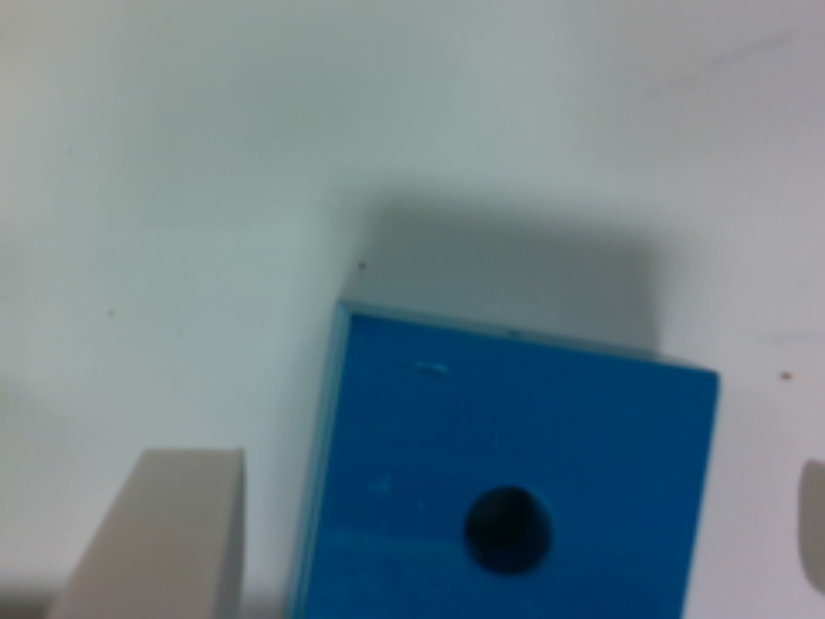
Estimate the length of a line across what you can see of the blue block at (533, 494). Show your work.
Actual span ~ 7.0 cm
Opposite edges: (320, 463), (695, 518)
Apparent span = sqrt((695 - 320)**2 + (518 - 463)**2) = 379 px
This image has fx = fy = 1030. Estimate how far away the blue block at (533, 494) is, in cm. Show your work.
Distance = focal length * actual span / apparent span = 1030 * 7.0 / 379 = 19.0 cm
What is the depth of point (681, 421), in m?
0.193
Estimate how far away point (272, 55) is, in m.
0.218
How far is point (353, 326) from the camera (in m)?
0.189
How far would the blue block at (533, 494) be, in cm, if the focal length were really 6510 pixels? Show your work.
Distance = focal length * actual span / apparent span = 6510 * 7.0 / 379 = 120.2 cm
